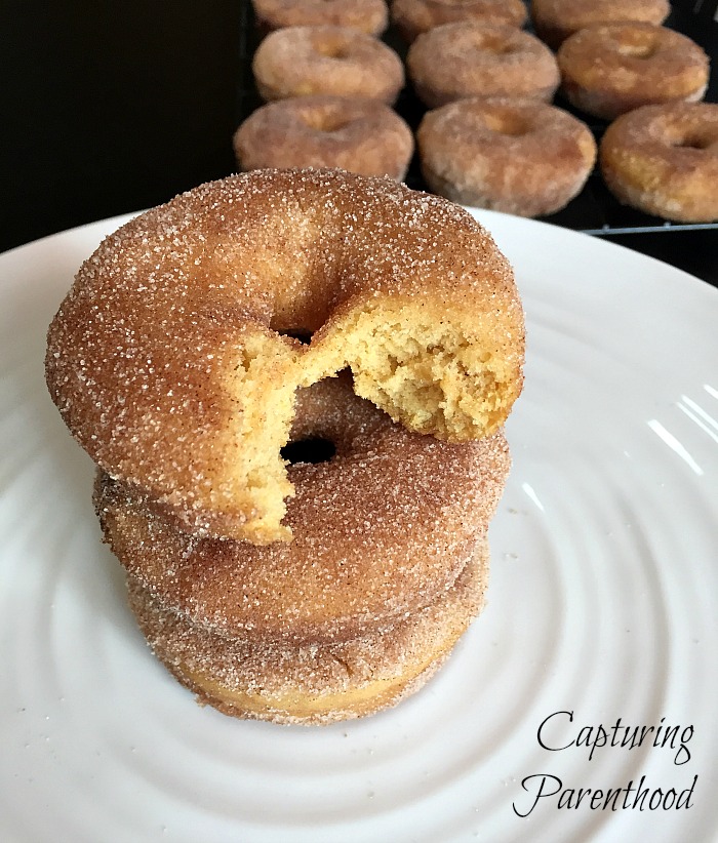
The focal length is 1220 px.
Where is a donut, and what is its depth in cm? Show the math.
Pixel: (238, 318)
Opposite edges: (53, 392), (509, 273)
Span in the image = sqrt((509 - 53)^2 + (392 - 273)^2) = 471 px
Physical span ≈ 7.7 cm
Depth = focal length * physical span / span in the image = 1220 * 7.7 / 471 = 19.9 cm
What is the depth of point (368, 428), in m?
0.22
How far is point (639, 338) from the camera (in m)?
0.28
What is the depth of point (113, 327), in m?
0.19
